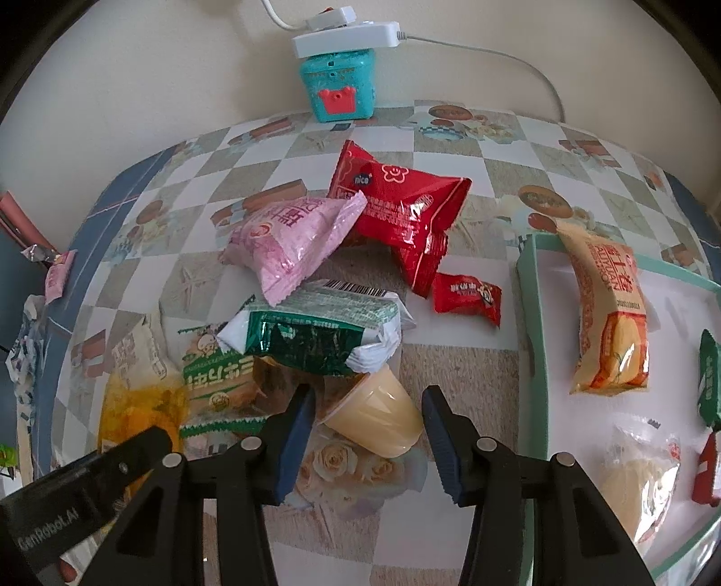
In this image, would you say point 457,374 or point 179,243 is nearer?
point 457,374

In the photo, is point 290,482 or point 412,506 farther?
point 412,506

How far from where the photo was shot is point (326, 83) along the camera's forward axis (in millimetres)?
221

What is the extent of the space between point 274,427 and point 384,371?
0.153 ft

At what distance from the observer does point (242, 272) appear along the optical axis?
0.609 ft

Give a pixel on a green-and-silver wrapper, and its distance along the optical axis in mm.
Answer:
[316,334], 101 mm

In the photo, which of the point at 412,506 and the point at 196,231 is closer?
the point at 412,506

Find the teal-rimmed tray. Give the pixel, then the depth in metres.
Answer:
(527,311), 0.138 metres

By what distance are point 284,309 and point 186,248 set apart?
171mm

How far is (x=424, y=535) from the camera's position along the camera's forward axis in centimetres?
10.5

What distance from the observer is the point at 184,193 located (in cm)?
25.4

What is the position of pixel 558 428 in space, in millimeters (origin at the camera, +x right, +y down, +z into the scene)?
(104, 60, 115)

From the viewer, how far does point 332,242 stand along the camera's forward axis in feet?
0.41

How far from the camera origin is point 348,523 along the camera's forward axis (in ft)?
0.37

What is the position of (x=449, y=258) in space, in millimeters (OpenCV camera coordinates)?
(53, -38, 169)

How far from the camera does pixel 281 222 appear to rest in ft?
0.40

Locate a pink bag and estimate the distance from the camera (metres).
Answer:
(289, 235), 0.118 metres

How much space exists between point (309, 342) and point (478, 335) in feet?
0.31

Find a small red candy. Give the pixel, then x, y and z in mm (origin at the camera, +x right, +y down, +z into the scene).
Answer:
[467,300], at (54, -9, 140)

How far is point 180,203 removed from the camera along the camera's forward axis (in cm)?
24.4

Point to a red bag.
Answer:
[397,203]

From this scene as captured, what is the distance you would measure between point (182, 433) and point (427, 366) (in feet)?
0.47

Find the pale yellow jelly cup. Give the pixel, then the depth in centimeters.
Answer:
(376, 419), 10.2 centimeters
